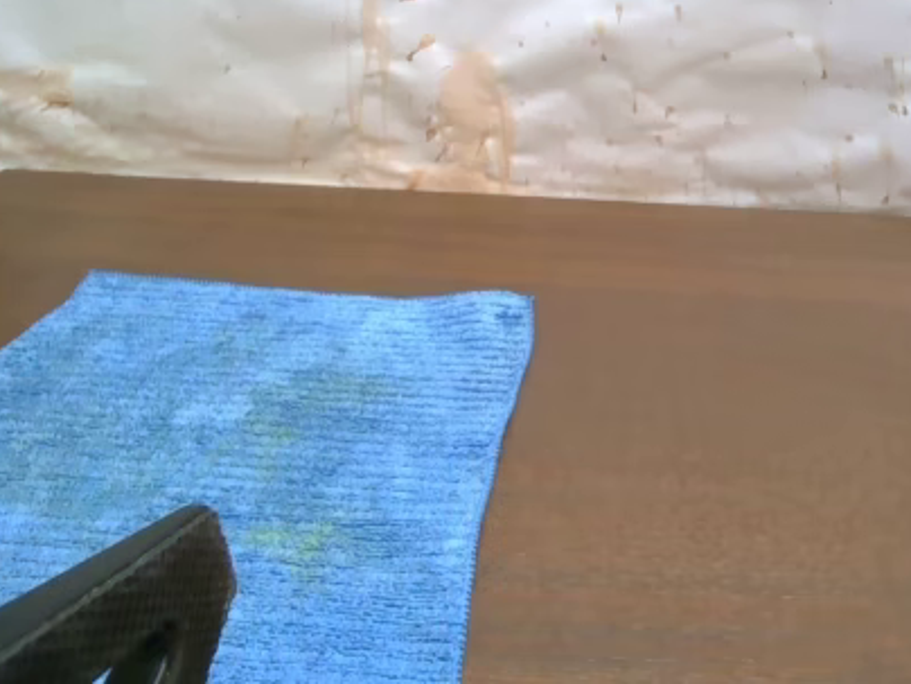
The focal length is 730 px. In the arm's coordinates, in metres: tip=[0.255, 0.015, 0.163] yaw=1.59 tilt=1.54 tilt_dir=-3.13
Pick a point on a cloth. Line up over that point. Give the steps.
Cloth: at (197, 434)
Where the gripper would land: below the picture
Offset right in the picture ≈ -0.182 m
Offset up in the picture ≈ 0.192 m
Picture right, in the arm's axes = (cos(yaw), sin(yaw)) = (cos(1.59), sin(1.59)) = (-0.019, 1.000)
Picture up, in the arm's axes = (-sin(yaw), cos(yaw)) = (-1.000, -0.019)
Move = offset right · picture right + offset up · picture up = -0.182 · (-0.019, 1.000) + 0.192 · (-1.000, -0.019) = (-0.189, -0.186) m
Target = tip + move = (0.255, 0.015) + (-0.189, -0.186) = (0.066, -0.171) m
Distance to move = √((-0.189)² + (-0.186)²) = 0.265 m
Lined up before the move (within 0.02 m)? 0.265 ≥ 0.02, so no
